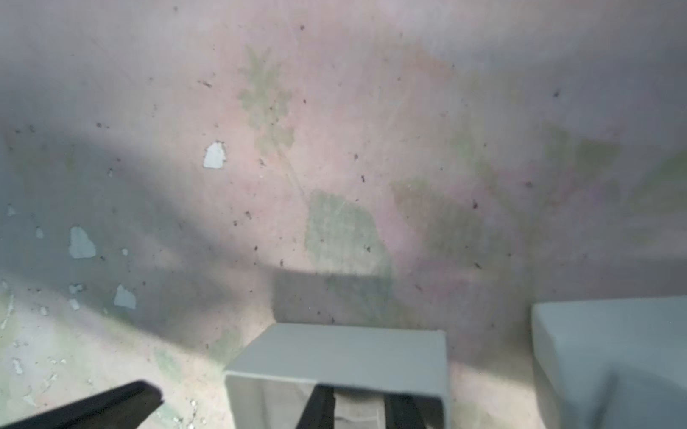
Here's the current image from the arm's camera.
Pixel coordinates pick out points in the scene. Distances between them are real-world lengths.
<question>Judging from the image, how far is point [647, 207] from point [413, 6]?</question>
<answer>Estimated: 87 mm.</answer>
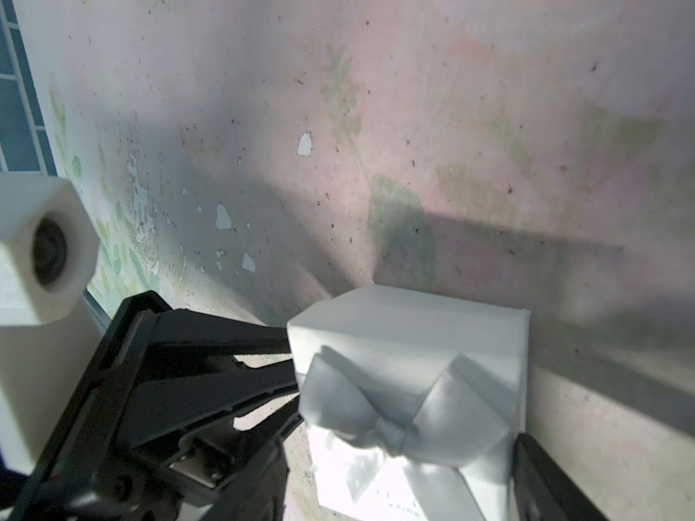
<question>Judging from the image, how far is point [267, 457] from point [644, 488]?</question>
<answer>Estimated: 116 mm.</answer>
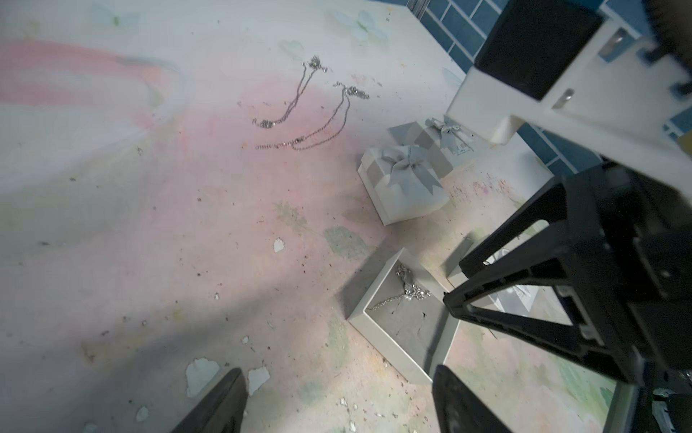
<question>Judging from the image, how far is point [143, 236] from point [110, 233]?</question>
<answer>Estimated: 19 mm.</answer>
